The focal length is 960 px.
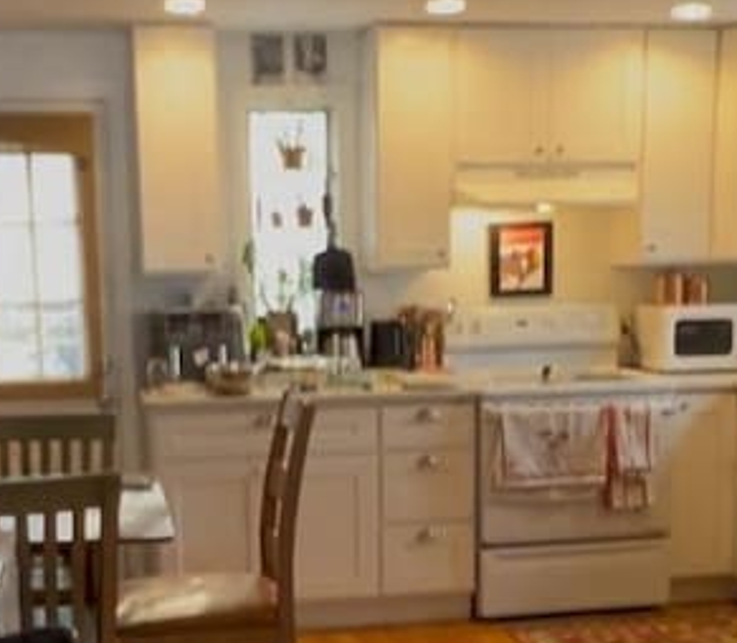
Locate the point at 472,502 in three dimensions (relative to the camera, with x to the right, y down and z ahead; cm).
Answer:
(38, 67, 377)

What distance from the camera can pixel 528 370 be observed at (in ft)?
13.6

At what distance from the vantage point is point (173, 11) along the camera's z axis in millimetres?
3363

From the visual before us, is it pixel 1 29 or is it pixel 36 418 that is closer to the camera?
pixel 36 418

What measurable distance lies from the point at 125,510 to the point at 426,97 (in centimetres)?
201

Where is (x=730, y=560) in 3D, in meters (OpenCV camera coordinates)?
(1.40, 0.92, 4.02)

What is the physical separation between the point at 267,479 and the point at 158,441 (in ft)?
1.85

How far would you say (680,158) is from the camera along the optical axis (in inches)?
159

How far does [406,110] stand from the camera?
3.78 m

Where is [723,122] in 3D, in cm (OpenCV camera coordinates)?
(146, -83, 402)

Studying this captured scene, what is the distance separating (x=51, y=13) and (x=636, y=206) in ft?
8.09

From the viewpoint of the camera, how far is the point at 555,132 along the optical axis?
3.93 m

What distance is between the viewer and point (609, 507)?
12.5 feet

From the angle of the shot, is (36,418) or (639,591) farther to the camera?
(639,591)

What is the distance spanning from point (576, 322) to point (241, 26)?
190 cm

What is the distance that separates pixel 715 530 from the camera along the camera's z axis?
3.99 meters

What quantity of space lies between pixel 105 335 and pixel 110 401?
0.27 meters

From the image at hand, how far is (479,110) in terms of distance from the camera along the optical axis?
3852 mm

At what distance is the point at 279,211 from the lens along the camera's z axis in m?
4.03

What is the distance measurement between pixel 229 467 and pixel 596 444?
53.8 inches
